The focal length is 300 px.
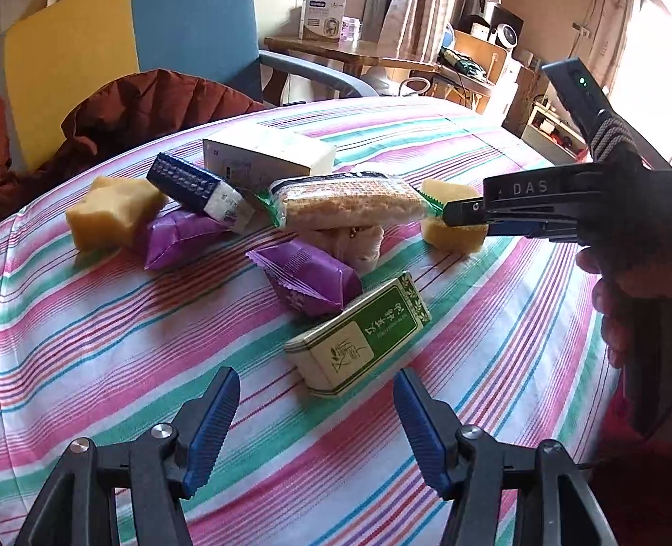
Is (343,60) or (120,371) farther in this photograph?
(343,60)

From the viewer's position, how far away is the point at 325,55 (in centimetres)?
77.6

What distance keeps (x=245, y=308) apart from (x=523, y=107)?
108.30 inches

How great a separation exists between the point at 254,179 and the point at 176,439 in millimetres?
185

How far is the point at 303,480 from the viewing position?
11.2 cm

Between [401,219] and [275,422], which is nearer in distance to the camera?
[275,422]

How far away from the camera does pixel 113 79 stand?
0.480 metres

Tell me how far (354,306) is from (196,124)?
1.477ft

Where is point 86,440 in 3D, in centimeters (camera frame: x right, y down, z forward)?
(-7.4, 4.9, 5.5)

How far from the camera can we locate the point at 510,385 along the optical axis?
6.28 inches

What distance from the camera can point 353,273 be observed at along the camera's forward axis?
15.9 cm

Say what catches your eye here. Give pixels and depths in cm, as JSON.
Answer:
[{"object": "striped tablecloth", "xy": [79, 341], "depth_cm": 12.8}, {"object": "dark blue packet", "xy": [198, 190], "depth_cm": 16.4}, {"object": "green tea box", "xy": [358, 336], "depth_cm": 13.0}, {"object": "cracker pack", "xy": [352, 202], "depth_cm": 16.8}, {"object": "white box", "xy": [269, 154], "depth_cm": 19.5}, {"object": "yellow sponge", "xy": [113, 212], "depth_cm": 15.9}]

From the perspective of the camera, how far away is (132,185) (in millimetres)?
182

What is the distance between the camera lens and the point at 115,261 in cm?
17.0

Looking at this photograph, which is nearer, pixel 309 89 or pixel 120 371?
pixel 120 371

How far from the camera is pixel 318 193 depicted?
0.541 feet

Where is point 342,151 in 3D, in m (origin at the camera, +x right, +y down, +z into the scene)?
(0.009, -0.135, 0.314)

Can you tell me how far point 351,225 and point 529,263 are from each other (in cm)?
19.0
